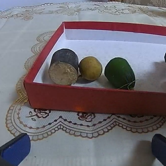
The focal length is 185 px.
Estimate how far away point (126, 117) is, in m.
0.176
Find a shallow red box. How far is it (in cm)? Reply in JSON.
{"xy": [121, 104], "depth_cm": 16.9}
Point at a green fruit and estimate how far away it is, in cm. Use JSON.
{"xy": [119, 73], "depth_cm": 19.5}
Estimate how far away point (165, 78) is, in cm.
22.9
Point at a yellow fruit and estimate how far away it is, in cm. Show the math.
Location: (91, 68)
Edges: (86, 56), (94, 80)
Apparent size = sqrt((94 - 86)^2 + (80 - 56)^2) = 25 px
True size ≈ 2.8 cm
Depth = focal length * true size / apparent size = 185 * 2.8 / 25 = 20.7 cm
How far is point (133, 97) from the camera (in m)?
0.162
